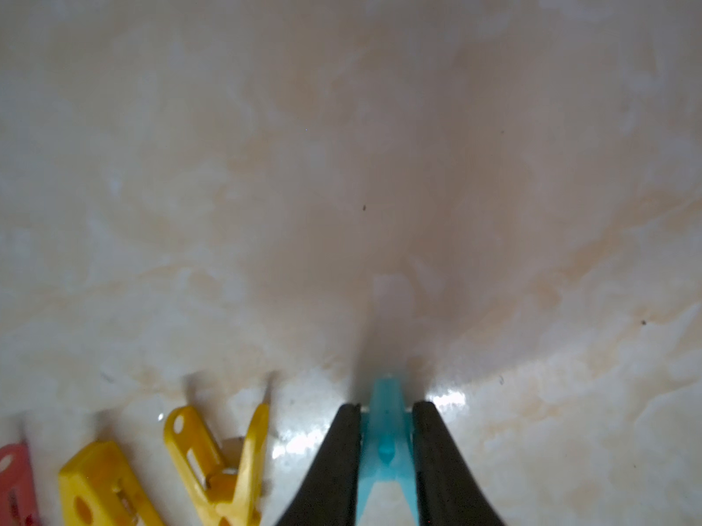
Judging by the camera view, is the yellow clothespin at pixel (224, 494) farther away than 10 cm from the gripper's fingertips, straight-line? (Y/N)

N.

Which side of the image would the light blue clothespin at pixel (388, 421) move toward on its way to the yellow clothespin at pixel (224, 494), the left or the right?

Left.

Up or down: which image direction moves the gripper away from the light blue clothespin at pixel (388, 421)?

Down.

